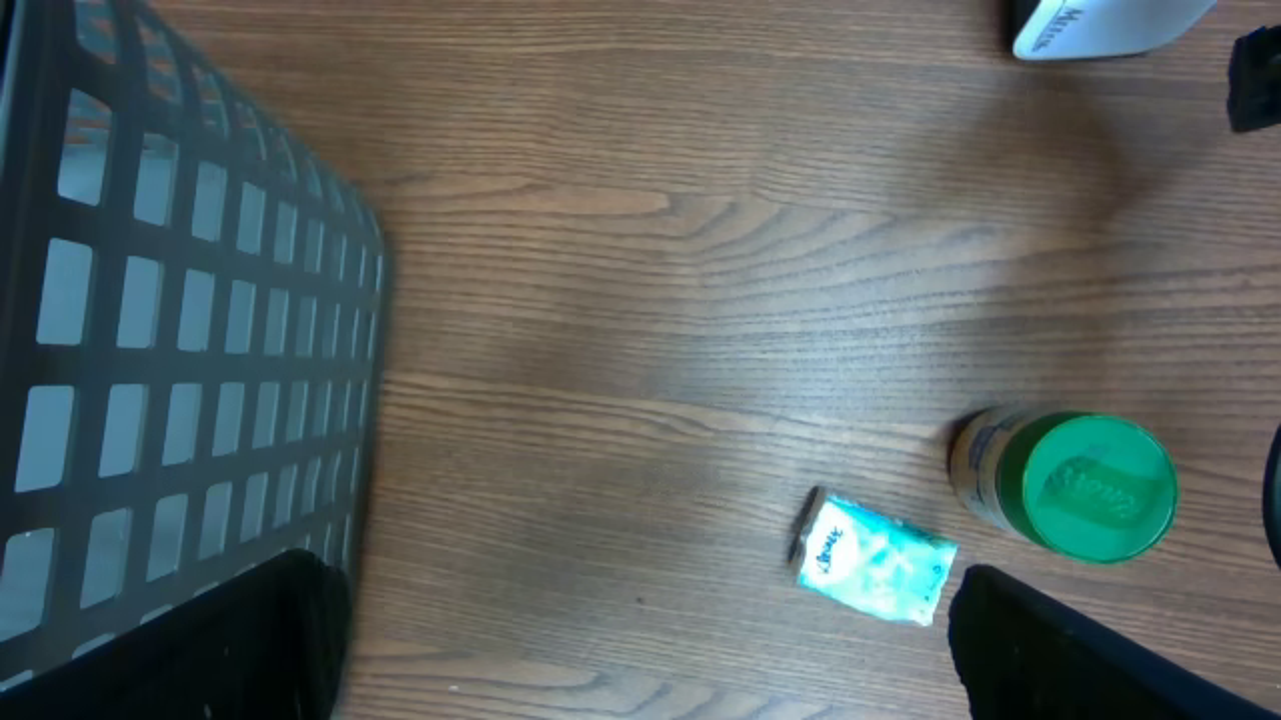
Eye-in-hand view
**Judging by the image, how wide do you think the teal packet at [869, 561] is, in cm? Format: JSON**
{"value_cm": 5.1}

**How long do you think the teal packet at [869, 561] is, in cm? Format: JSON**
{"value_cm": 7.8}

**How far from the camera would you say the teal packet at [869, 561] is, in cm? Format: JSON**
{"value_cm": 34.3}

